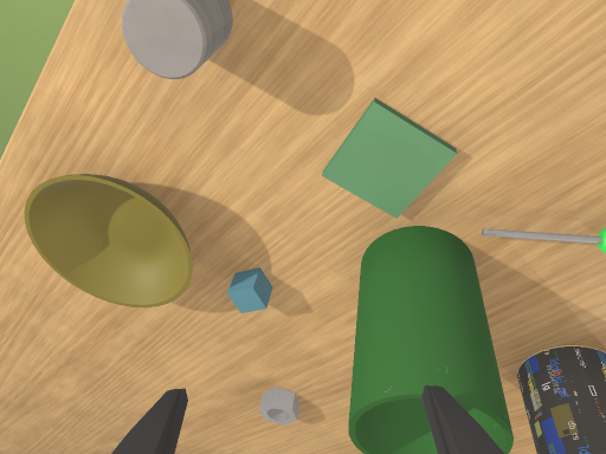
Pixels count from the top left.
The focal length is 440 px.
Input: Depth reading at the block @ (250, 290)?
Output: 0.297 meters.
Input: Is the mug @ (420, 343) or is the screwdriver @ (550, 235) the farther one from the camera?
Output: The screwdriver.
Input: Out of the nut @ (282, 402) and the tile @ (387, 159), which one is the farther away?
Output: The nut.
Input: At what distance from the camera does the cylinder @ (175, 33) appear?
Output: 0.178 meters.
